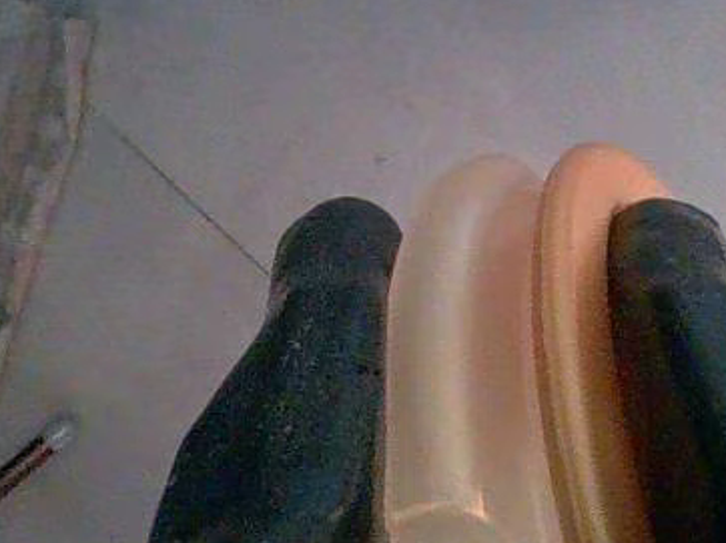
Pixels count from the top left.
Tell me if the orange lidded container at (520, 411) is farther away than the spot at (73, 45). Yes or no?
No.
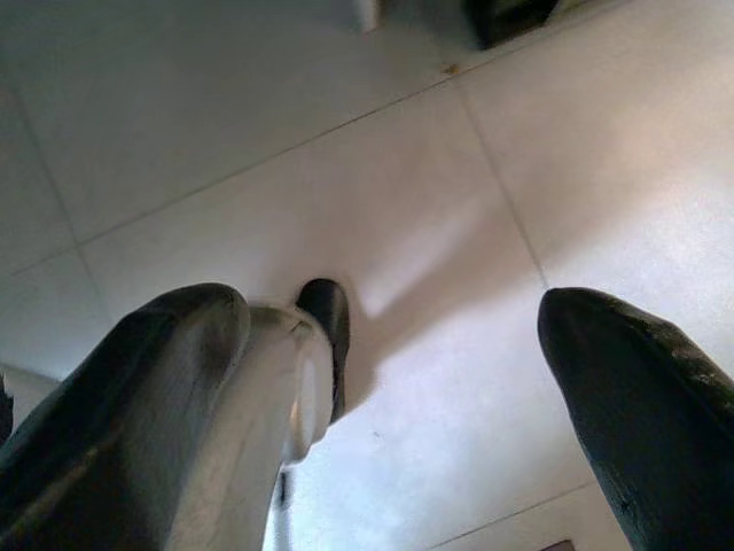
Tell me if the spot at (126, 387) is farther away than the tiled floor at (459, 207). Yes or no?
No.
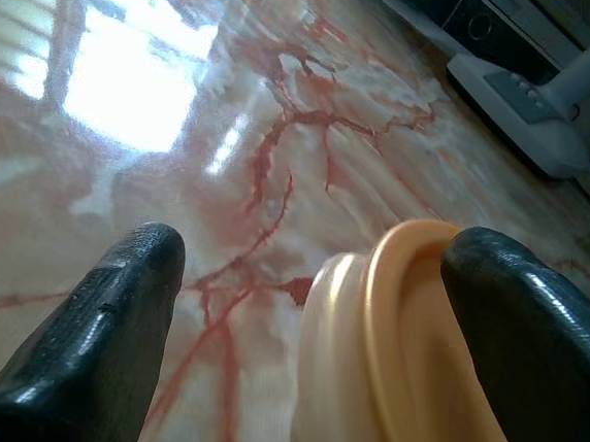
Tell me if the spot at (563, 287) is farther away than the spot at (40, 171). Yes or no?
No.
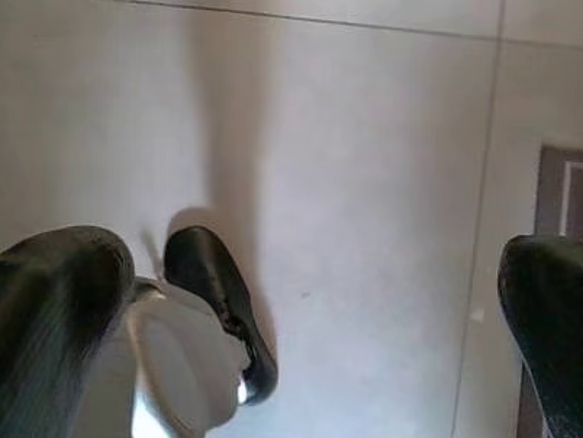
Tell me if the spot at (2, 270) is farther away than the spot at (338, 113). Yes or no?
No.
